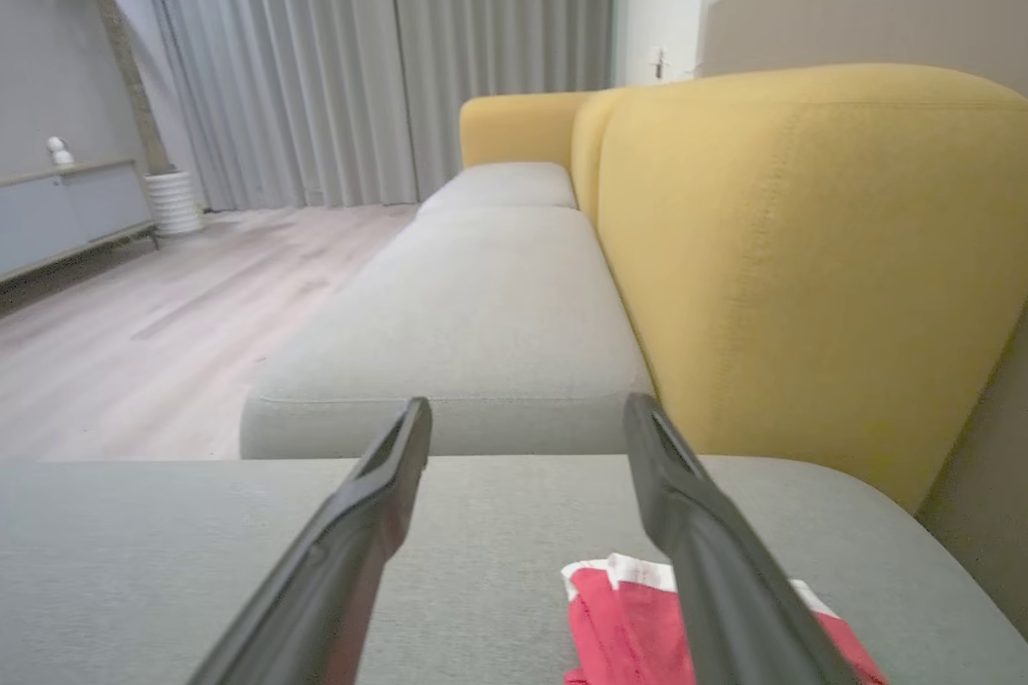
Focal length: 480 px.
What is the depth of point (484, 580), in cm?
31.8
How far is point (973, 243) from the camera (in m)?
0.41
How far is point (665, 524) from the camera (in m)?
0.08
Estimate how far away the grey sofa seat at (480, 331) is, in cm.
74.0
